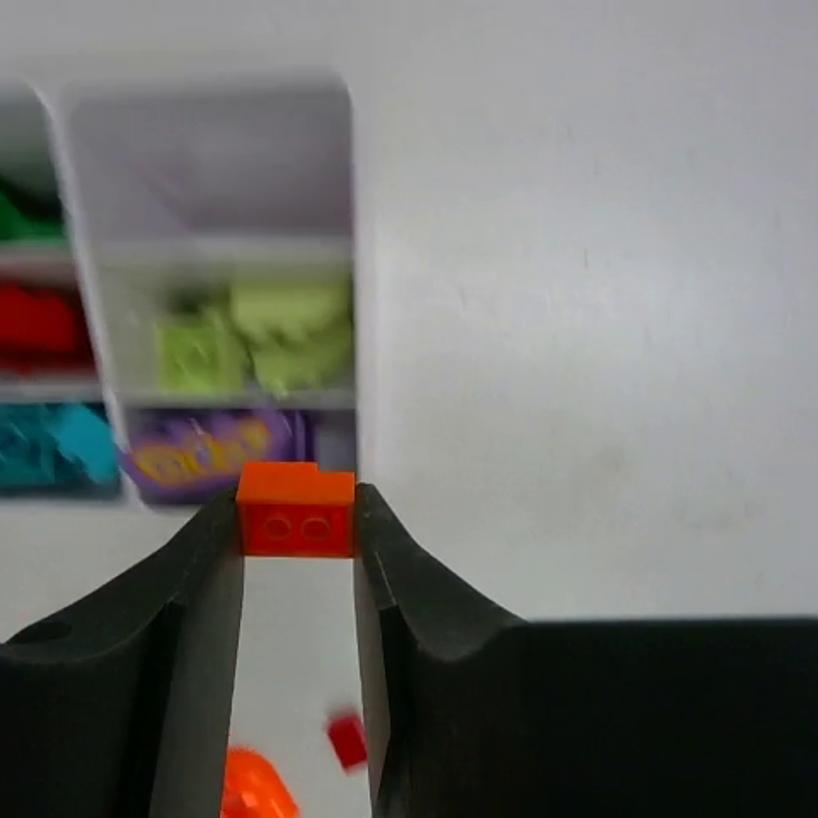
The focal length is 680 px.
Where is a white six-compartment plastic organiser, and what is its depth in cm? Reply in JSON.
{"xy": [193, 183], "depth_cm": 28.6}
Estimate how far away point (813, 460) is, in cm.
30.5
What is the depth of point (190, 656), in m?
0.08
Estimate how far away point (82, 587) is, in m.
0.35
